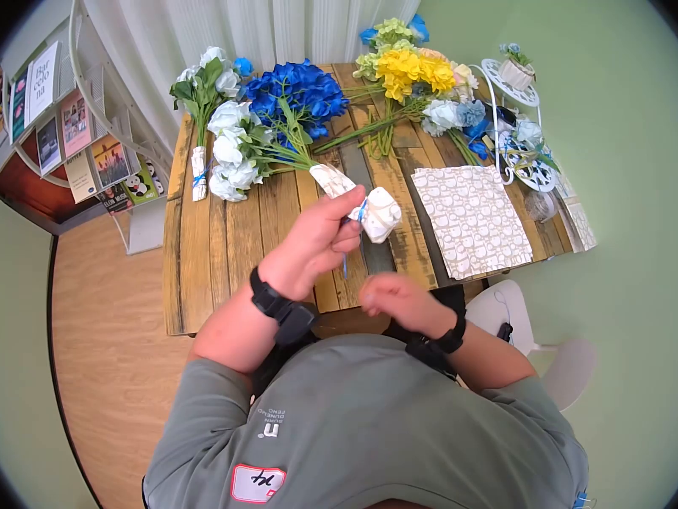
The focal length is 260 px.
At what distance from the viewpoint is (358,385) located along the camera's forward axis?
0.298 metres

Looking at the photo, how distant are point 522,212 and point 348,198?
55.9 centimetres

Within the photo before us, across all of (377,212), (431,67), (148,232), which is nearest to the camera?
(377,212)

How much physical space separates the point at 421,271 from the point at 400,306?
0.185 meters

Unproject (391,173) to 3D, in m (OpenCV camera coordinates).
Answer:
(0.122, -0.191, 0.587)

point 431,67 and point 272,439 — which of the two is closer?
point 272,439

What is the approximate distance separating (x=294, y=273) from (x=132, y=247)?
142.0cm

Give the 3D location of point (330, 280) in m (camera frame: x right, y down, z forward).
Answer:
(-0.015, 0.049, 0.499)

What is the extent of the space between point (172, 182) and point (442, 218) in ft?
2.169

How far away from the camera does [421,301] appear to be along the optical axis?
354mm

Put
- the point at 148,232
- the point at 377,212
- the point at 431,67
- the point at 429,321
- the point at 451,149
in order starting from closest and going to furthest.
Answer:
the point at 377,212
the point at 429,321
the point at 431,67
the point at 451,149
the point at 148,232

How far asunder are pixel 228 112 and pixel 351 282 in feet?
1.338

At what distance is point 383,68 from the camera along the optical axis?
0.546 metres

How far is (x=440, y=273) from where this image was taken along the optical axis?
1.695 ft

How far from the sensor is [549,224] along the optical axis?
574mm

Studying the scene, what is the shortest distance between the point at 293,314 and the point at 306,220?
121 mm

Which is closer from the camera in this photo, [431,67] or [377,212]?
[377,212]

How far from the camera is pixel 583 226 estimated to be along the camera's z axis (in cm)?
52.2

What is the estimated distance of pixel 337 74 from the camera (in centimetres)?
71.5

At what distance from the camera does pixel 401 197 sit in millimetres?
566

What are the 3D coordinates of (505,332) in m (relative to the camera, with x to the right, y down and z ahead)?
(0.595, 0.273, 0.766)

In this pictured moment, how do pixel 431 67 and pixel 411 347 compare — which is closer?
pixel 411 347

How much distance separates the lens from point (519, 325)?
0.763 meters
